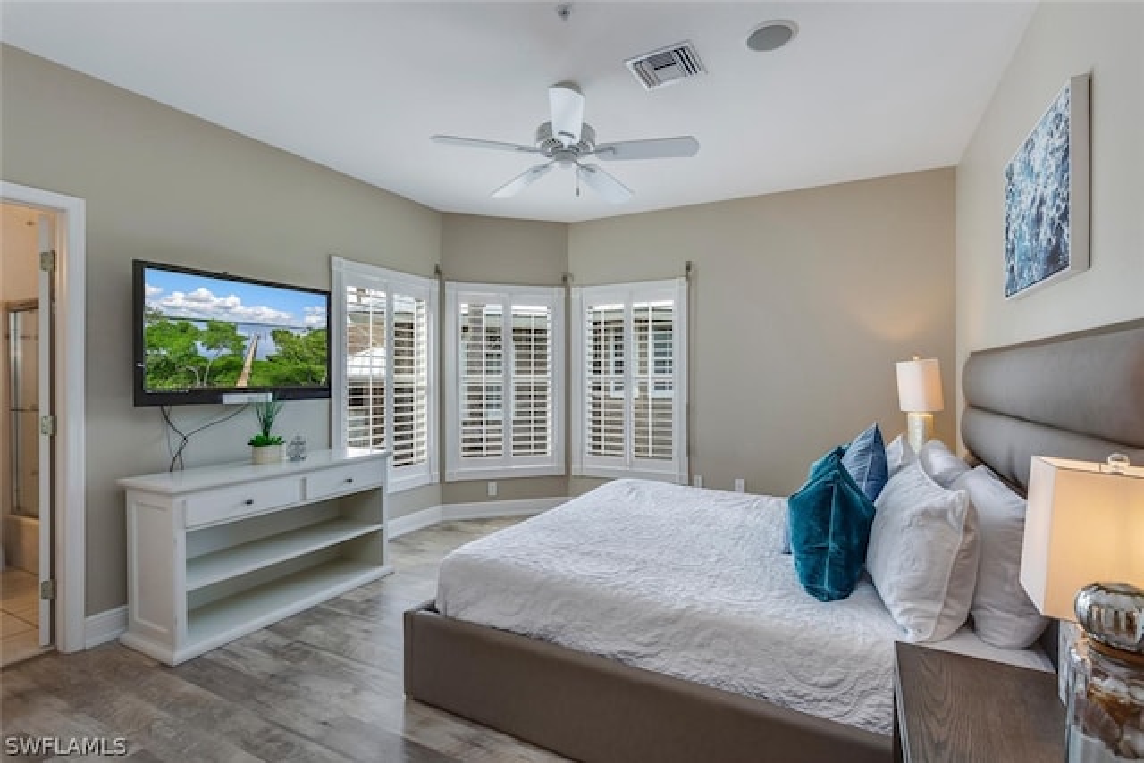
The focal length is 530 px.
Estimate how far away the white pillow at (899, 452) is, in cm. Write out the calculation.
Edges: (888, 474), (916, 455)
Physical size ≈ 16.7 cm
Apparent size = √((916 - 888)² + (474 - 455)²) = 34 px
Depth = focal length · physical size / apparent size = 530 · 16.7 / 34 = 260.3 cm
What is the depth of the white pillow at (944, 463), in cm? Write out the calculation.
Edges: (923, 446), (958, 478)
Physical size ≈ 21.8 cm
Apparent size = √((958 - 923)² + (478 - 446)²) = 47 px
Depth = focal length · physical size / apparent size = 530 · 21.8 / 47 = 245.8 cm
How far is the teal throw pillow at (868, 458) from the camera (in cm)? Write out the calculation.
Edges: (873, 423), (873, 502)
Physical size ≈ 35.3 cm
Apparent size = 502 - 423 = 79 px
Depth = focal length · physical size / apparent size = 530 · 35.3 / 79 = 236.8 cm
